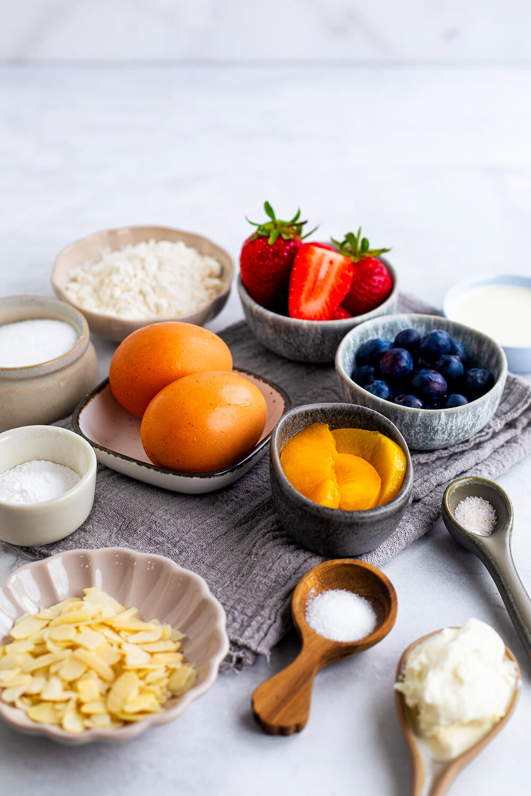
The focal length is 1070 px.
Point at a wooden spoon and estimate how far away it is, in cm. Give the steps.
Pixel: (316, 649)
Endpoints: (265, 730), (370, 566)
Size in the image = √((370 − 265)² + (730 − 566)²) = 195 px
Physical size ≈ 7.5 cm
Depth = focal length × physical size ÷ size in the image = 1070 × 7.5 ÷ 195 = 41.2 cm
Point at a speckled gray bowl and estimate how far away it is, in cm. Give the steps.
Pixel: (427, 418)
Endpoints: (337, 348), (495, 407)
Size in the image = √((495 − 337)² + (407 − 348)²) = 169 px
Physical size ≈ 7.9 cm
Depth = focal length × physical size ÷ size in the image = 1070 × 7.9 ÷ 169 = 50.0 cm
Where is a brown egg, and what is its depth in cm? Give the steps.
Pixel: (204, 422)
Endpoints: (142, 442), (264, 399)
Size in the image = √((264 − 142)² + (442 − 399)²) = 129 px
Physical size ≈ 5.7 cm
Depth = focal length × physical size ÷ size in the image = 1070 × 5.7 ÷ 129 = 47.3 cm
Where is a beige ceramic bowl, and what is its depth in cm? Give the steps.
Pixel: (133, 238)
Endpoints: (52, 273), (233, 275)
Size in the image = √((233 − 52)² + (275 − 273)²) = 181 px
Physical size ≈ 10.7 cm
Depth = focal length × physical size ÷ size in the image = 1070 × 10.7 ÷ 181 = 63.3 cm
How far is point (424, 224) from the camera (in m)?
0.761
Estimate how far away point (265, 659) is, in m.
0.430
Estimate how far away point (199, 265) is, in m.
0.628
